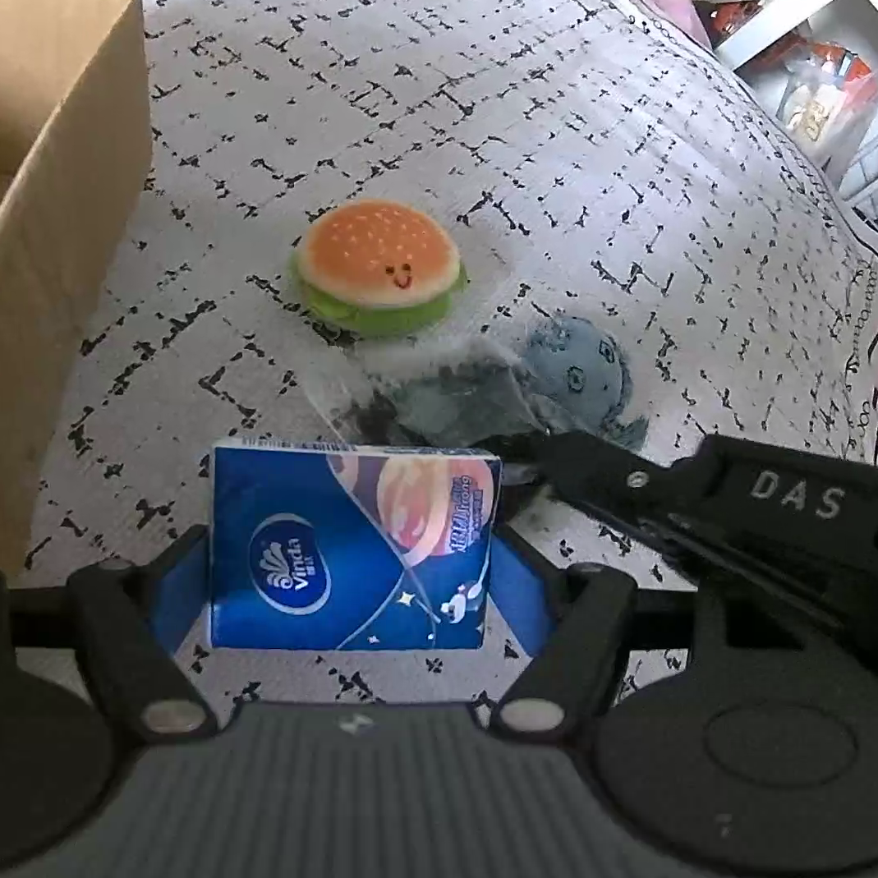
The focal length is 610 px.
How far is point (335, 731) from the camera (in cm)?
5.8
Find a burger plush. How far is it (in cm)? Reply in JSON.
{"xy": [379, 277], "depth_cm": 20.1}
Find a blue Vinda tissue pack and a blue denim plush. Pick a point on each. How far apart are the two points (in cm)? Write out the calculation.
Blue Vinda tissue pack: pixel (352, 542), depth ≈ 13.1 cm
Blue denim plush: pixel (578, 361), depth ≈ 22.5 cm
Offset across the image ≈ 9.8 cm
Depth offset = 22.5 - 13.1 = 9.4 cm
Straight-line distance = √(offset across the image² + depth offset²) = √(9.8² + 9.4²) = 13.6 cm
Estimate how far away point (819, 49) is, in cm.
63.0
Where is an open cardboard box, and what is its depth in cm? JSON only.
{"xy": [32, 213], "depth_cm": 11.5}
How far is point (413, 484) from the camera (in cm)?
13.5
